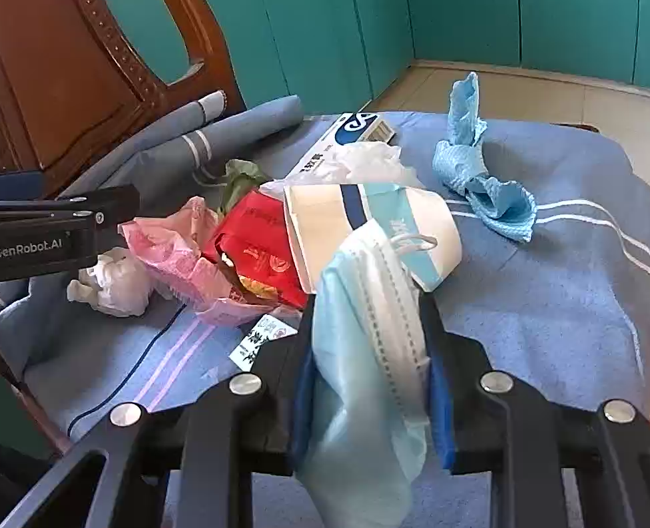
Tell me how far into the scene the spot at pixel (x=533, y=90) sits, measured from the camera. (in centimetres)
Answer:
about 117 cm
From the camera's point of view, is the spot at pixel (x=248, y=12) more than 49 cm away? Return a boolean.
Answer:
true
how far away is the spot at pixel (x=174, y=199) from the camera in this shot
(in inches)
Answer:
about 15 in
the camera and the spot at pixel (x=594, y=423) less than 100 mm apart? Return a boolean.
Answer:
true
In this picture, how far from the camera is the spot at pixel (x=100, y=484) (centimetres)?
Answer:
about 5 cm
